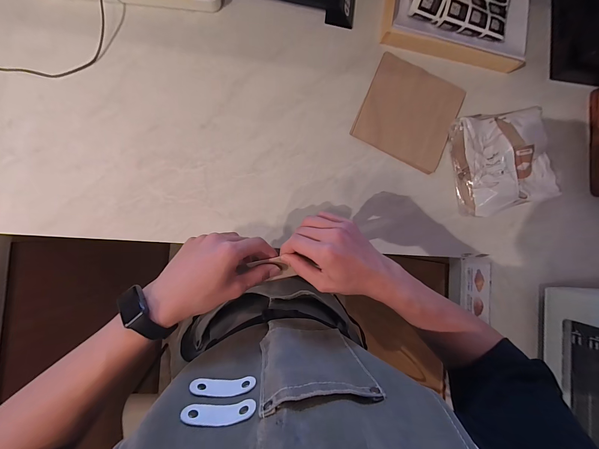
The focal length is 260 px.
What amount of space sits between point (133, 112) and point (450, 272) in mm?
759

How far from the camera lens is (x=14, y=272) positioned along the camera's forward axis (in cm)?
50.8

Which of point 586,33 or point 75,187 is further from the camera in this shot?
point 586,33

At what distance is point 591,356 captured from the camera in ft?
1.622

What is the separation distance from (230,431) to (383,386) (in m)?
0.139

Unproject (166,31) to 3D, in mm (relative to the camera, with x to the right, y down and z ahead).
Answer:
(-260, -376, 507)

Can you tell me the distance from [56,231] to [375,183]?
61.8 centimetres

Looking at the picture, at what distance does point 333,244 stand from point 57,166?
0.527 metres

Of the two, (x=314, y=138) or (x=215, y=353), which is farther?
(x=314, y=138)

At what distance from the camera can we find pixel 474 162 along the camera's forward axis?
533 mm

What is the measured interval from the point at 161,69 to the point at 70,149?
0.226 m

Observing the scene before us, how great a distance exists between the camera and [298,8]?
55.4 cm

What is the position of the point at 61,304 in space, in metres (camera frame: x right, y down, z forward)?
(-0.544, 0.184, 0.595)

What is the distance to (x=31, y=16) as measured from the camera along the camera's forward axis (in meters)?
0.479

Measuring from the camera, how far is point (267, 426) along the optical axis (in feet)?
0.657

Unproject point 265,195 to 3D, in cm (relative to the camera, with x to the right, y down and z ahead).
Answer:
(-7.0, -6.0, 52.9)

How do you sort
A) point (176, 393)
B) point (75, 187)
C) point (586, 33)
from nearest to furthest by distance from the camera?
point (176, 393) < point (75, 187) < point (586, 33)

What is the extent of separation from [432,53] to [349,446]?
69.5 cm

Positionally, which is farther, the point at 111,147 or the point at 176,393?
the point at 111,147

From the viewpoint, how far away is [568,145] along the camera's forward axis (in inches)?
25.65

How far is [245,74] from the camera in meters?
0.536

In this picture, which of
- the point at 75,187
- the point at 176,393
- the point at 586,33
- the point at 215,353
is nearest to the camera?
the point at 176,393

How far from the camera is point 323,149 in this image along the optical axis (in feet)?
1.802
